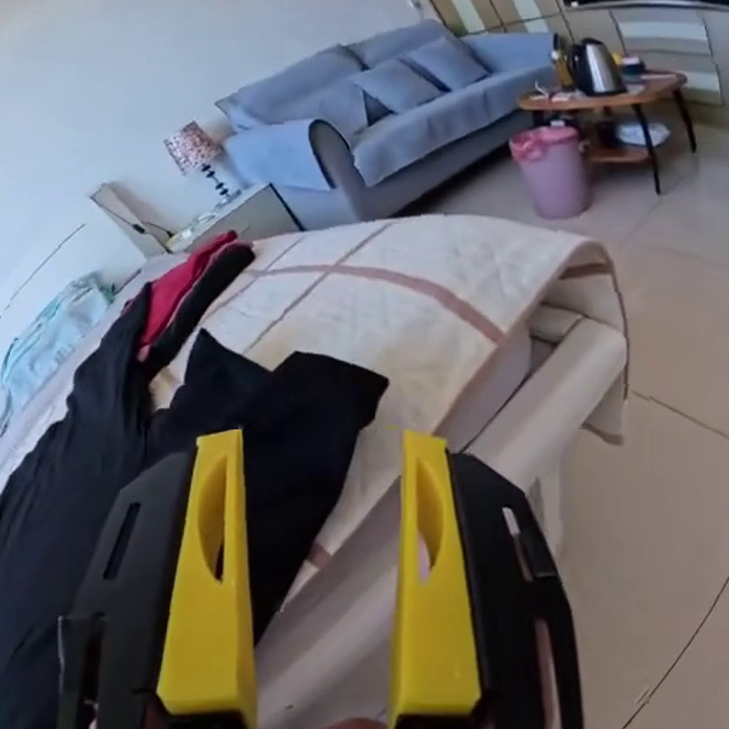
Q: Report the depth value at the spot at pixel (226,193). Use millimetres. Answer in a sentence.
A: The spot at pixel (226,193) appears at a camera distance of 2436 millimetres.
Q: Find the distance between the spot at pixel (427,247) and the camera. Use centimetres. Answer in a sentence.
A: The depth of the spot at pixel (427,247) is 36.7 centimetres.
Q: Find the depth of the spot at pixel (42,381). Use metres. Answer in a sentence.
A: The spot at pixel (42,381) is at a depth of 1.608 metres.
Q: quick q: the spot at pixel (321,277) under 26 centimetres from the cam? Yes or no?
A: No
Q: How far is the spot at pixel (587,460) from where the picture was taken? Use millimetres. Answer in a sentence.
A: The spot at pixel (587,460) has a depth from the camera of 821 millimetres.
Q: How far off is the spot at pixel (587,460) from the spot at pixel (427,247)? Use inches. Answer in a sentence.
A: In the real scene, the spot at pixel (427,247) and the spot at pixel (587,460) are separated by 27.8 inches, point to point.
